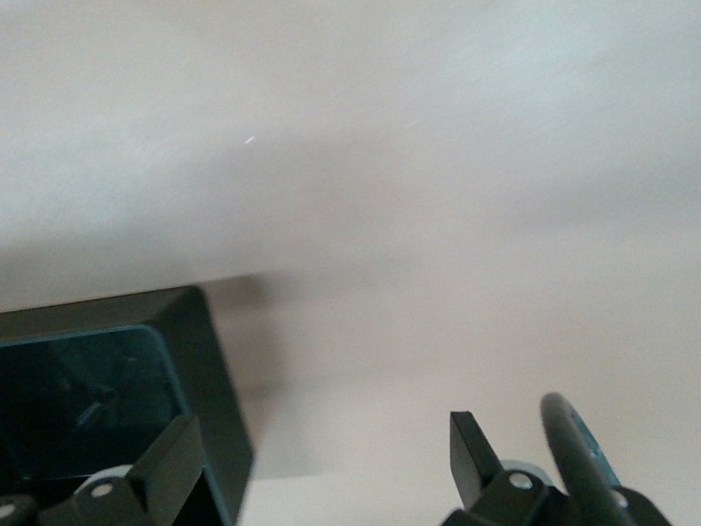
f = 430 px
Operator: Let me know whether pixel (89, 140) is farther from the camera than 22 cm.
Robot: yes
Operator: hey which is further back, pixel (486, 158) or pixel (101, 328)
Tell me briefly.
Robot: Depth comparison of pixel (486, 158) and pixel (101, 328): the farther is pixel (486, 158).
Operator: camera to pixel (655, 35) distance pls
Tell me briefly.
Robot: Relative to the camera, pixel (655, 35) sits at a depth of 32.2 cm.
Operator: Looking at this photo, would you say pixel (514, 67) is nearer to the camera than pixel (542, 332)?
Robot: yes
Operator: what is distance between pixel (101, 328) and pixel (623, 256)
Tell me briefly.
Robot: The straight-line distance between pixel (101, 328) and pixel (623, 256) is 43.8 cm.
Operator: What's the 3D distance pixel (514, 67) to pixel (655, 35)? Tell me briefly.
Robot: The estimated distance from pixel (655, 35) to pixel (514, 67) is 10.5 cm.
Operator: What distance is there between pixel (542, 332) and pixel (486, 158)? Tell me briefly.
Robot: distance from pixel (542, 332) to pixel (486, 158) is roughly 17.9 cm
